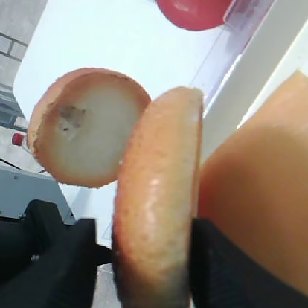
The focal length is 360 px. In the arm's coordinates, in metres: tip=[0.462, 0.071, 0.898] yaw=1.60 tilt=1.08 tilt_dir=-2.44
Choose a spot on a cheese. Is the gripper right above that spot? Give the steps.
Cheese: pixel (290, 201)
Where the gripper would land: (237, 257)
Offset right in the picture ≈ 0.027 m
Offset up in the picture ≈ 0.018 m
Picture right, in the arm's axes = (cos(yaw), sin(yaw)) = (cos(1.60), sin(1.60)) = (-0.029, 1.000)
Picture up, in the arm's axes = (-sin(yaw), cos(yaw)) = (-1.000, -0.029)
Move = offset right × picture right + offset up × picture up = 0.027 × (-0.029, 1.000) + 0.018 × (-1.000, -0.029) = (-0.019, 0.026) m
Goal = tip + move = (0.462, 0.071) + (-0.019, 0.026) = (0.443, 0.097) m
Length of the move = √((-0.019)² + 0.026²) = 0.032 m
Lined up (within 0.02 m)? 0.032 ≥ 0.02, so no
